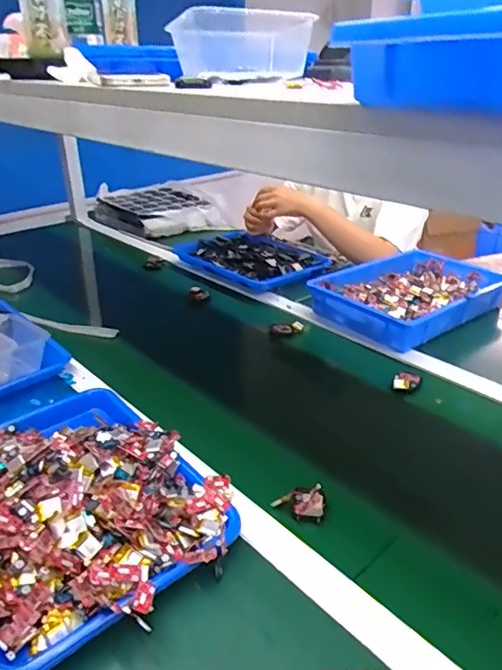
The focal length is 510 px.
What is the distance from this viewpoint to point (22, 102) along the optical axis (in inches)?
32.23

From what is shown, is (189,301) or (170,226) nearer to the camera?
(189,301)

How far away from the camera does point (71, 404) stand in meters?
0.690

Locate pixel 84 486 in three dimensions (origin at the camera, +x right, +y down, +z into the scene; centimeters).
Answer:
(-16.4, 15.0, 50.7)

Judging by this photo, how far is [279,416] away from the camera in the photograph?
1.204 m

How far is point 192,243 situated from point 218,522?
840 millimetres

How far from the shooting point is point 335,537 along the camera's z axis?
0.540 m

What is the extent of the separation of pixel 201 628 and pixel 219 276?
74.1 cm

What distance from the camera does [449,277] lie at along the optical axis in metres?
1.078

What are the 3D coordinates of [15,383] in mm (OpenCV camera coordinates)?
(-343, 70, 749)

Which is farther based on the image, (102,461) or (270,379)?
(270,379)

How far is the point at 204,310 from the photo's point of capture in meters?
1.096

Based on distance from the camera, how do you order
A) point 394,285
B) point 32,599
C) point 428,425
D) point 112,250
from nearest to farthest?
point 32,599
point 428,425
point 394,285
point 112,250

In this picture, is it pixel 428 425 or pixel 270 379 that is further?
pixel 270 379

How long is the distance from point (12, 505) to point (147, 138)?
1.230ft

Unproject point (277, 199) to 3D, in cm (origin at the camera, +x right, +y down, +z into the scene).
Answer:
(5.7, -29.4, 111.6)

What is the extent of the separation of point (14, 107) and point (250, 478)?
0.876 metres

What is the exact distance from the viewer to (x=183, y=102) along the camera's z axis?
508 mm

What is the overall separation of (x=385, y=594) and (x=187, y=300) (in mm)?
723

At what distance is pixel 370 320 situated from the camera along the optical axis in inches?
34.84

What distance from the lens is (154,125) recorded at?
0.494 m

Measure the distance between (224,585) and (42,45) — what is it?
2.378 feet

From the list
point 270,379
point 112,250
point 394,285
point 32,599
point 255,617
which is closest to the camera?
point 32,599
